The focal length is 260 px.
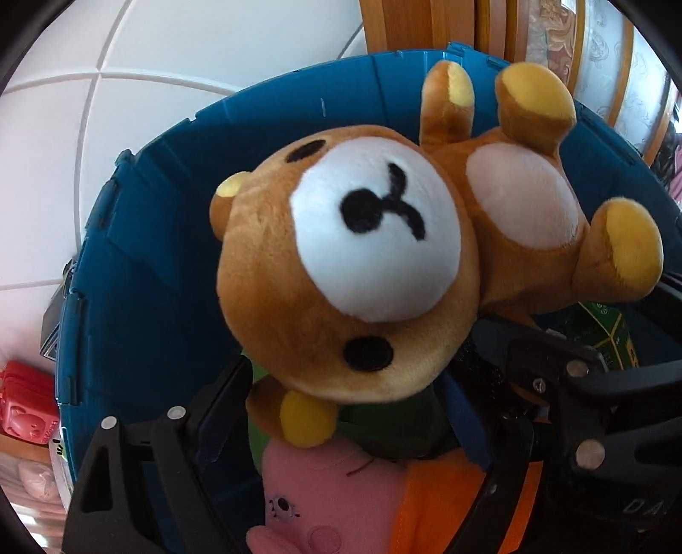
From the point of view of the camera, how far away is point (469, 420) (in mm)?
74

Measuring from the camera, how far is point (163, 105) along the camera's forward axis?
10.39 inches

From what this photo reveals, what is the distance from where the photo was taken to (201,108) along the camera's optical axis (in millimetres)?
307

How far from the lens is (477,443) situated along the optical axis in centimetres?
6.5

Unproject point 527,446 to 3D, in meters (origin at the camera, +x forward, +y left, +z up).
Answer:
(0.052, -0.055, -0.047)

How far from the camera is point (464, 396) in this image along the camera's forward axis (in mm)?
81

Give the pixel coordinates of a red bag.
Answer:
[25, 400]

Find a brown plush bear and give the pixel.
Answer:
(349, 264)

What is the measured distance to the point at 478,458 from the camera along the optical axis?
0.062 metres

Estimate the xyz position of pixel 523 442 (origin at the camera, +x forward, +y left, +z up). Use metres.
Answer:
(0.054, -0.054, -0.046)

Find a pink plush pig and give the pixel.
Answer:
(324,503)

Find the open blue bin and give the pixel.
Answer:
[149, 277]

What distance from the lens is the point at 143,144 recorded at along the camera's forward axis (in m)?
0.290

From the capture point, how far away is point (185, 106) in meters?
0.288

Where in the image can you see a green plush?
(383, 426)
